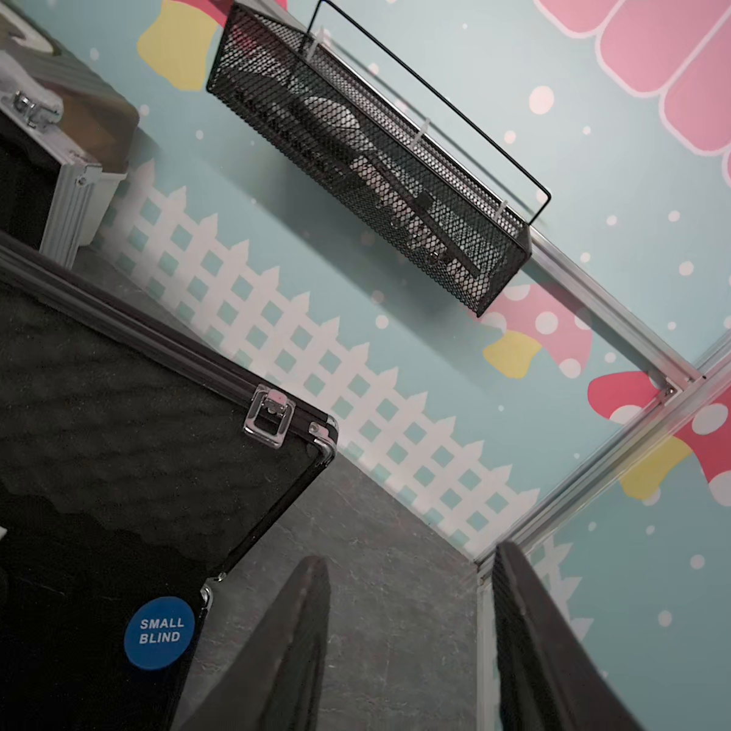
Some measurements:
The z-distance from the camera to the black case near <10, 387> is 0.256 meters.
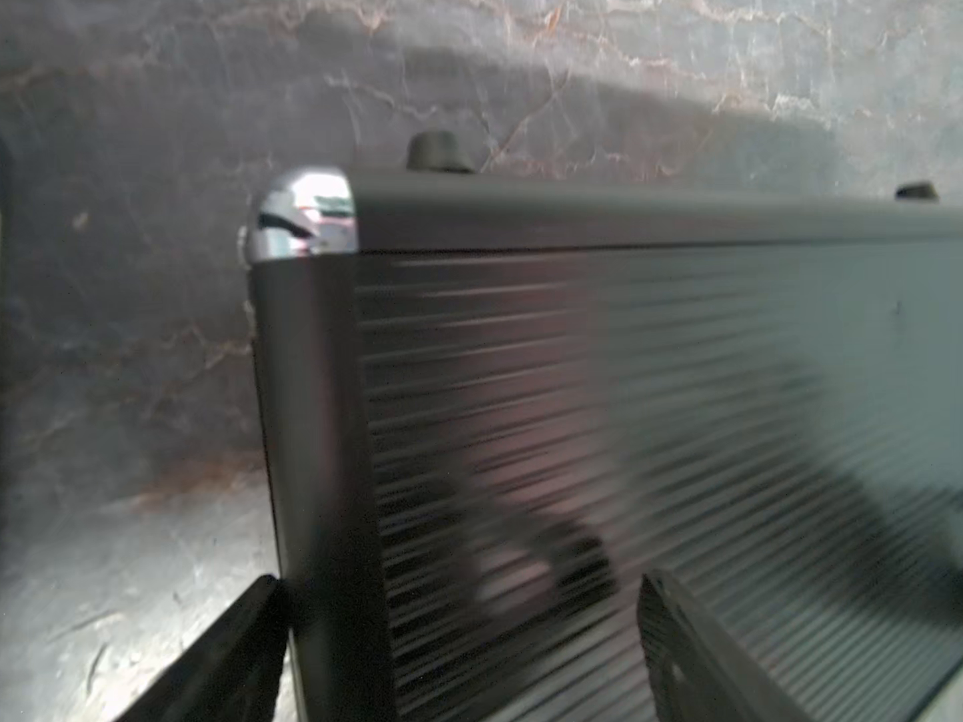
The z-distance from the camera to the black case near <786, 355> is 0.131 meters.
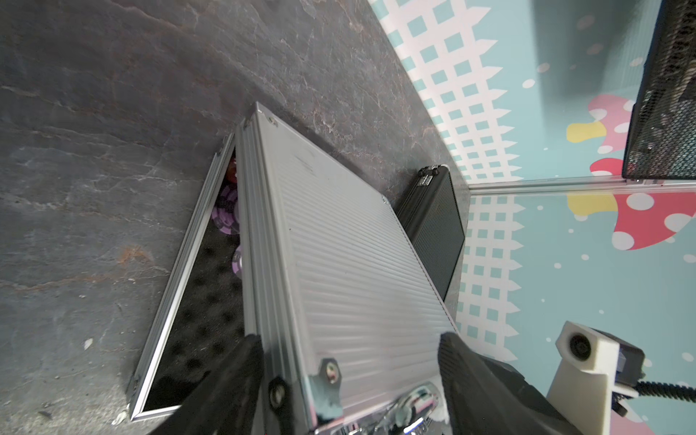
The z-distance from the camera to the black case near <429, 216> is 0.432 meters.
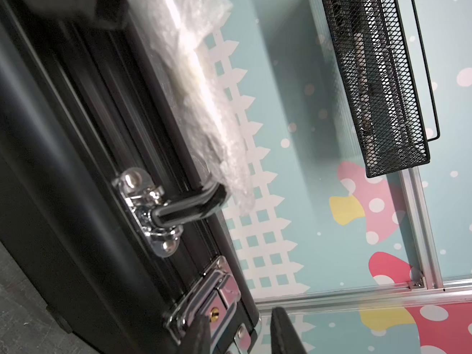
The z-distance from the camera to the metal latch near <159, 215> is 0.096 meters.
